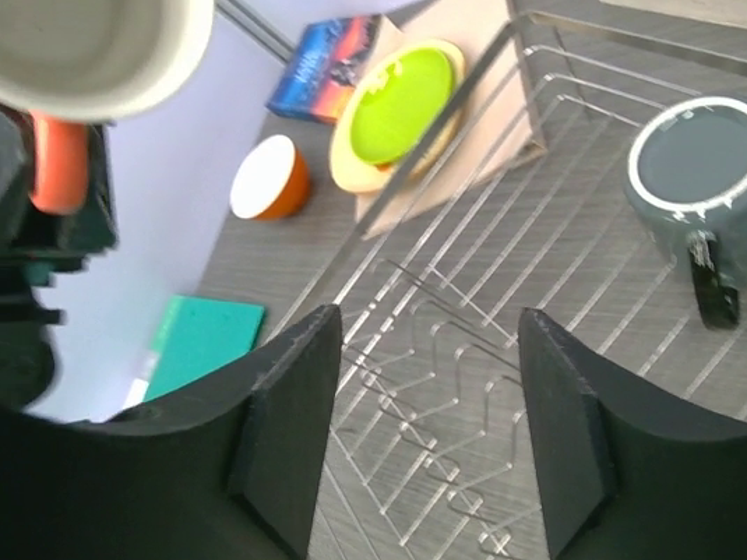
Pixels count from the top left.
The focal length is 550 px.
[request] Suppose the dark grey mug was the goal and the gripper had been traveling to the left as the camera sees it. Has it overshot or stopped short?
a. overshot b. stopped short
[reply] a
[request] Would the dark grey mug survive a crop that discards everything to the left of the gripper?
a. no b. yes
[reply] b
